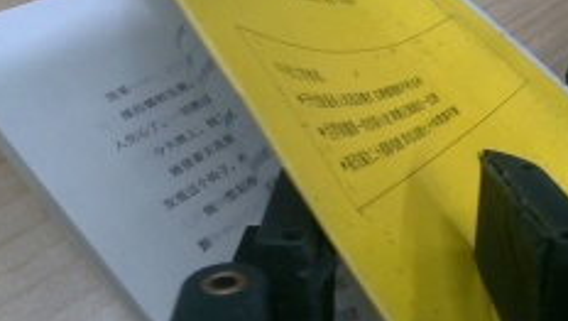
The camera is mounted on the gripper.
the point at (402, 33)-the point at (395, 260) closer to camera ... the point at (395, 260)
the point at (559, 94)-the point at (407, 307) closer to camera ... the point at (407, 307)
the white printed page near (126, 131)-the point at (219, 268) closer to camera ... the point at (219, 268)
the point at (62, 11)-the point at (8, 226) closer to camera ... the point at (8, 226)
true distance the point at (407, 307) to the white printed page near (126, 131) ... 100 millimetres
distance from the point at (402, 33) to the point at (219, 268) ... 118 millimetres
